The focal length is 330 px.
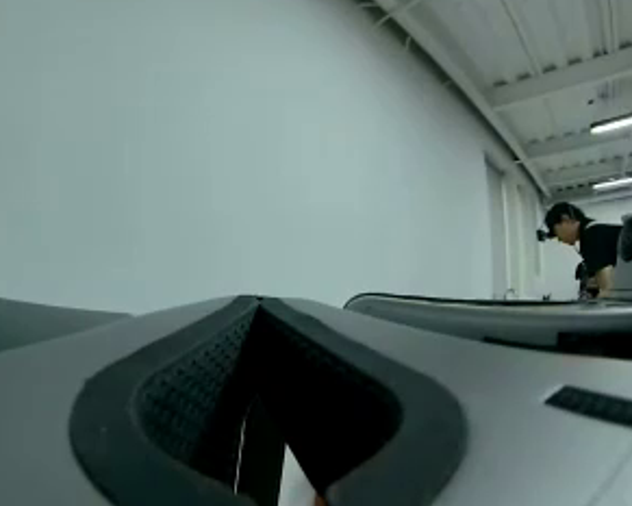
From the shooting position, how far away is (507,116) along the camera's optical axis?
300.0 cm

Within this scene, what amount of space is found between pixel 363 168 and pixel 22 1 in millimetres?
1471

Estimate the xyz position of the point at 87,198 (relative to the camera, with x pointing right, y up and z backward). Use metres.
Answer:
(-0.553, 0.102, -0.682)

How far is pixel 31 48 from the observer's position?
0.498 metres

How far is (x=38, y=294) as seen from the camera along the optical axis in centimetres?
62.0

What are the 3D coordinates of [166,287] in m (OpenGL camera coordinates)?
(-0.402, -0.112, -0.870)

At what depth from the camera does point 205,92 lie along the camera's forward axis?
0.897 metres

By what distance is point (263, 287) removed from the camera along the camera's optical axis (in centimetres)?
113.1

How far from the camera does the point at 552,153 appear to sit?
3357 mm

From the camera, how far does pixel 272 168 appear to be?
1129mm

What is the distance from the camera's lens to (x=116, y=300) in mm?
768

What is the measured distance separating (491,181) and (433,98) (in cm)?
130.8

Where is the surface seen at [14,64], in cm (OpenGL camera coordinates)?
(-71.0, 39.4, -47.8)

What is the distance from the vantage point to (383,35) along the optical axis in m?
1.746

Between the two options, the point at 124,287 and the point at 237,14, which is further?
the point at 237,14

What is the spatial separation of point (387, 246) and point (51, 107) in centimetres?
151.7

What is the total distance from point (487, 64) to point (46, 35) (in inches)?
120.76

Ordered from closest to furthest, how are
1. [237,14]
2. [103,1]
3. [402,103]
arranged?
[103,1], [237,14], [402,103]

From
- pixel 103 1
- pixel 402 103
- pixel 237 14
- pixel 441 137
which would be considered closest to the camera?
pixel 103 1

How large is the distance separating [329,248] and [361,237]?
22.7cm

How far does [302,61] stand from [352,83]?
35.9 centimetres

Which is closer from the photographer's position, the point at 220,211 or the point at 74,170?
the point at 74,170

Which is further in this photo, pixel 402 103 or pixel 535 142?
pixel 535 142
